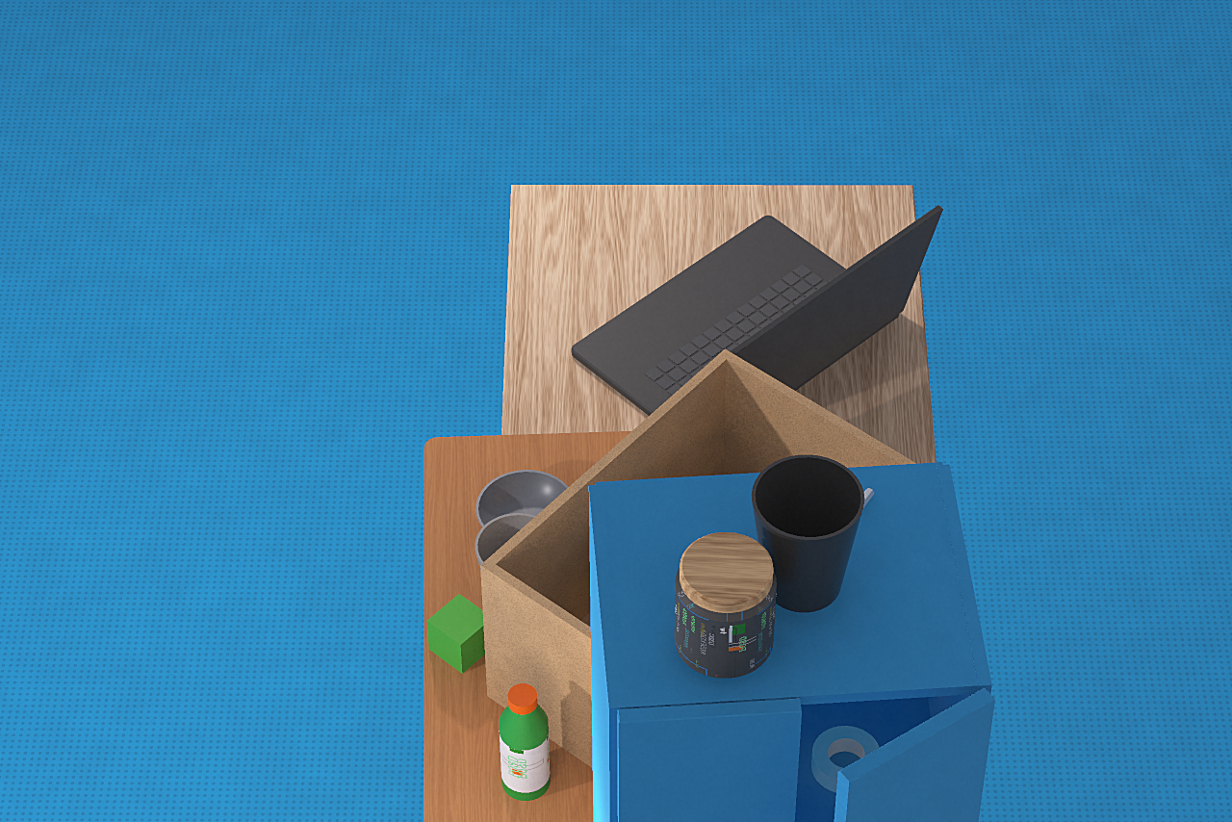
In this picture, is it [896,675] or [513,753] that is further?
[513,753]

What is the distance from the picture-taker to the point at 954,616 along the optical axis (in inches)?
102.66

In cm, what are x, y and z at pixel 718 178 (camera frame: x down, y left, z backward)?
(-38.3, -16.9, -530.1)

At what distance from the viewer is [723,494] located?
2.697 meters

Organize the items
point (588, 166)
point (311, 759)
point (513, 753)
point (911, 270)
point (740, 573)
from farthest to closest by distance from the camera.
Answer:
1. point (588, 166)
2. point (311, 759)
3. point (911, 270)
4. point (513, 753)
5. point (740, 573)

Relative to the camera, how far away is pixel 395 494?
4.839 meters

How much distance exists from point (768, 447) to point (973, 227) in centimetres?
175.8

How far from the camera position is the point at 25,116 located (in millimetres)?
5407

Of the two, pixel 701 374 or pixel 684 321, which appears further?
pixel 684 321

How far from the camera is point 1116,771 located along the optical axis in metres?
4.489

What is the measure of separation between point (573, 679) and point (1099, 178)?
2.252 meters

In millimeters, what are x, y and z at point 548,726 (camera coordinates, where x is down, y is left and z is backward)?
(325, 70, -3316)

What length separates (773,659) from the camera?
2.578 metres

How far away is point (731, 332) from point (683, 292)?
0.088m

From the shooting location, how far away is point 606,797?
2.694 metres

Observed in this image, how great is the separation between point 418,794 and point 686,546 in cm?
188.5

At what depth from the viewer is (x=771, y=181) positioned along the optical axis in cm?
529.6
